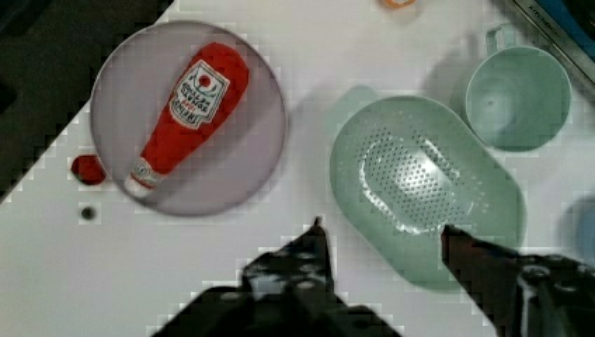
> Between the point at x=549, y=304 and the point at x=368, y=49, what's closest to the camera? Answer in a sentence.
The nearer one is the point at x=549, y=304.
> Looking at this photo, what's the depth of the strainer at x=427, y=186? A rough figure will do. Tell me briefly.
55 centimetres.
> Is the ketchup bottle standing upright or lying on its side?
The ketchup bottle is lying on its side.
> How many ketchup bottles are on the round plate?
Just one.
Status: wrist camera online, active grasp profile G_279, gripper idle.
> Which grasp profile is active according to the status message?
G_279
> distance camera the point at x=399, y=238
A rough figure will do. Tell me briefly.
Roughly 55 centimetres from the viewpoint.
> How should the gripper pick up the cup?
Grip it gently by its handle or rim and keep it steady while lifting.
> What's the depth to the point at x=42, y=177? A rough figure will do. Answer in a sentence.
The camera is 56 centimetres from the point at x=42, y=177.
